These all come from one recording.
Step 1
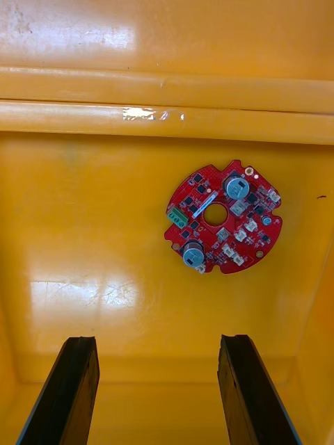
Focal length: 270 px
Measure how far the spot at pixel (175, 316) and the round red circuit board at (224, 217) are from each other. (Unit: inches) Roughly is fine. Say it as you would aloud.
Four inches.
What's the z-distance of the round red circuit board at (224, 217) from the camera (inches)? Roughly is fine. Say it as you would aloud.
Nine inches.
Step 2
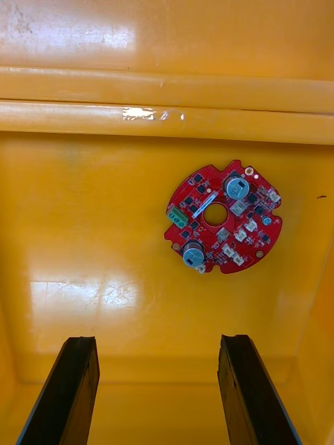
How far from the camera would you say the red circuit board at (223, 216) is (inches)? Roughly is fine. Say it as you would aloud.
Nine inches.
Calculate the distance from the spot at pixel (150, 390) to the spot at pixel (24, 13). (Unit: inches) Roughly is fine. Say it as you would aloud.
Fourteen inches.
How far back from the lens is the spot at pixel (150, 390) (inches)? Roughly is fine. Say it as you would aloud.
Twelve inches.
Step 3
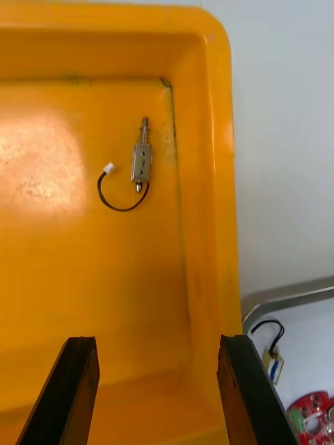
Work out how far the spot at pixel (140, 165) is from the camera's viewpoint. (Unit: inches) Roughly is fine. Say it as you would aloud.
Nine inches.
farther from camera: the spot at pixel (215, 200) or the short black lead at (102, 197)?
The short black lead at (102, 197).
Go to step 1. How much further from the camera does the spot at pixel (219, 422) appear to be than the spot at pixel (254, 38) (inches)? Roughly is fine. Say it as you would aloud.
Four inches.
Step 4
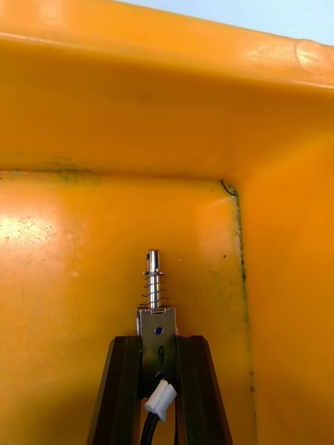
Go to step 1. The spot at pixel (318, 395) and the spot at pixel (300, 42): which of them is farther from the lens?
The spot at pixel (318, 395).
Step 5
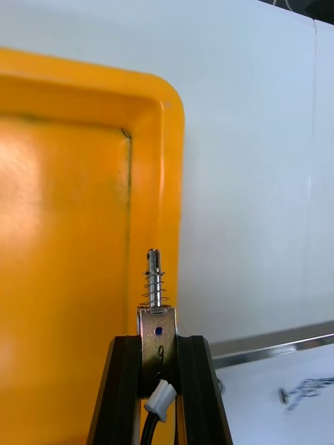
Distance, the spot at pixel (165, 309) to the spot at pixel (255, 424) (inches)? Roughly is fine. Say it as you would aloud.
Twelve inches.
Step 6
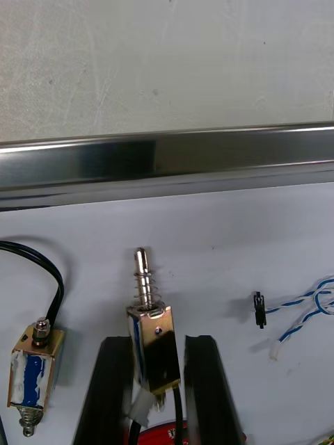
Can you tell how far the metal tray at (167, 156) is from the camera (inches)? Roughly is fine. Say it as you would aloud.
Three inches.
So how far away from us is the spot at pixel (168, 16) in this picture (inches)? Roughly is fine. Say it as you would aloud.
Four inches.
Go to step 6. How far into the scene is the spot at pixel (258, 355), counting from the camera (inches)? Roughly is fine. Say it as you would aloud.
Five inches.
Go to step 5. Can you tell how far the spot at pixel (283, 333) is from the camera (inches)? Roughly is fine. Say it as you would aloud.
Twelve inches.
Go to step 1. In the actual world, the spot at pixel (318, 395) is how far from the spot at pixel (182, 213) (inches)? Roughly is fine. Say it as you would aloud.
Nine inches.
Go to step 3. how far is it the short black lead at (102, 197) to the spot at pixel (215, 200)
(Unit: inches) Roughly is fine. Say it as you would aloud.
Four inches.
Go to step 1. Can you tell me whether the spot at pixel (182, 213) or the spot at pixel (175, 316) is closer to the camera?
The spot at pixel (182, 213).
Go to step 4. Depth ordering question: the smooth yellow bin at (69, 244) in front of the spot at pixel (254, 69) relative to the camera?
No.
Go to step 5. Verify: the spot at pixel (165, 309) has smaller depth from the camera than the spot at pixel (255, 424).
Yes.
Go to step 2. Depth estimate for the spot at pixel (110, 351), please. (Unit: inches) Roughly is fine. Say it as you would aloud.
Eleven inches.
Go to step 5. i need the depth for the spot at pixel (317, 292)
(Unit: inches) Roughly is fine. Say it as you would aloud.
Thirteen inches.
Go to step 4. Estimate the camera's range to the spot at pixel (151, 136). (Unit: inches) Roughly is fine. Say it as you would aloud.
Four inches.
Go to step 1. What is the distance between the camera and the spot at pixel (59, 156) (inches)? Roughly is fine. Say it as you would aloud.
Eight inches.
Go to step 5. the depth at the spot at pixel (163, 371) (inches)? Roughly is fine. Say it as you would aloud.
Four inches.
